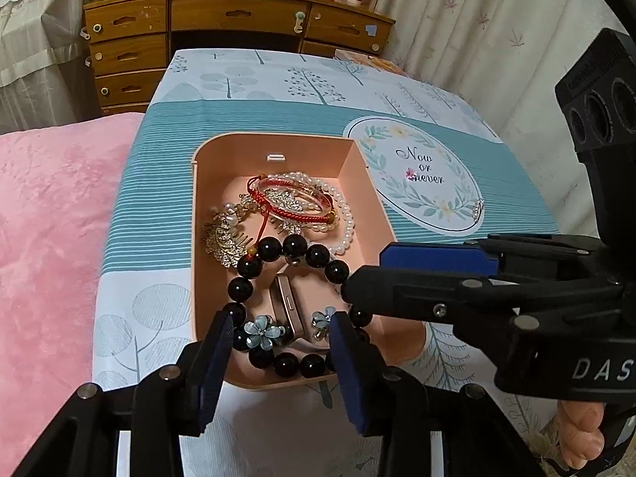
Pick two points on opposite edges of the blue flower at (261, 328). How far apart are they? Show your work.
Physical span: about 2.0 cm
Edges: (256, 317), (271, 348)
Span in pixels = sqrt((271 - 256)^2 + (348 - 317)^2) = 34 px
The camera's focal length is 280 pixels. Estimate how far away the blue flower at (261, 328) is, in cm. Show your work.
Depth = focal length * physical span / span in pixels = 280 * 2.0 / 34 = 16.5 cm
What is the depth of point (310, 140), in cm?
21.5
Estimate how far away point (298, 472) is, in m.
0.130
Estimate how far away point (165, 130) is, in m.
0.267
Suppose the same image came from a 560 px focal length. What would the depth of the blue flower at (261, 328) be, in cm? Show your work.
Depth = focal length * physical span / span in pixels = 560 * 2.0 / 34 = 32.9 cm
